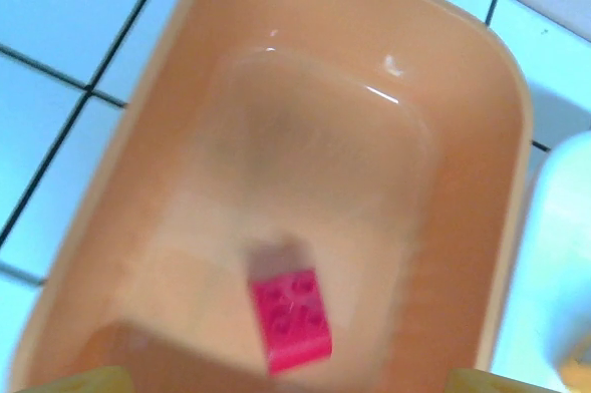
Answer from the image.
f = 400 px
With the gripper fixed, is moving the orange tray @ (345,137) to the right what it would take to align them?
No.
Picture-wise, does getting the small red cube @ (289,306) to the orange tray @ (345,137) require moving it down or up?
up
